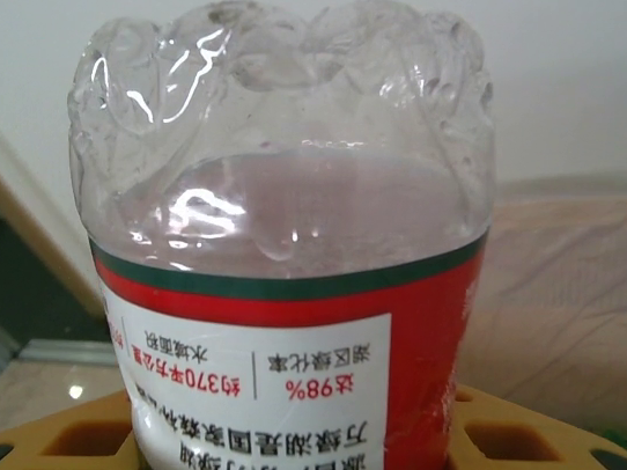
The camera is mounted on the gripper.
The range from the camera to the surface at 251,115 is 7 cm.
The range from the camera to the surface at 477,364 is 44 cm.
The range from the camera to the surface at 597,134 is 40 cm.
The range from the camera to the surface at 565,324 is 38 cm.
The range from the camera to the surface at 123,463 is 6 cm.
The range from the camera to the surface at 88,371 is 77 cm.
